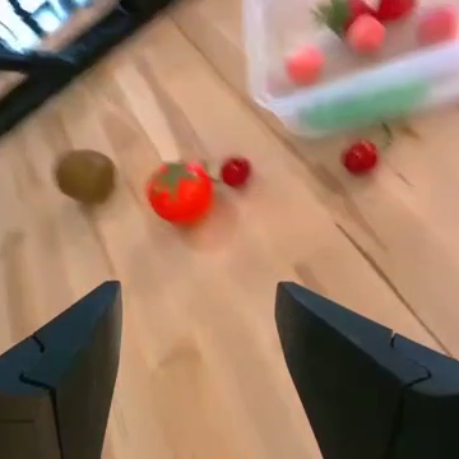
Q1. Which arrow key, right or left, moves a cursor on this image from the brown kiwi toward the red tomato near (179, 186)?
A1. right

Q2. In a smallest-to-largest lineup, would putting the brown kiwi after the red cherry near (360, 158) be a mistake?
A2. no

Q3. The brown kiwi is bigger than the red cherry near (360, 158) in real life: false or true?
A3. true

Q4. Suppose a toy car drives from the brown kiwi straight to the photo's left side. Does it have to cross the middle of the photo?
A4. no

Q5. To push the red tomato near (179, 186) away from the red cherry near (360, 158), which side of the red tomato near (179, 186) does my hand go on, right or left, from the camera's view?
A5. right

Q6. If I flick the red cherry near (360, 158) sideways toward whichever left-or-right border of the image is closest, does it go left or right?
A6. right

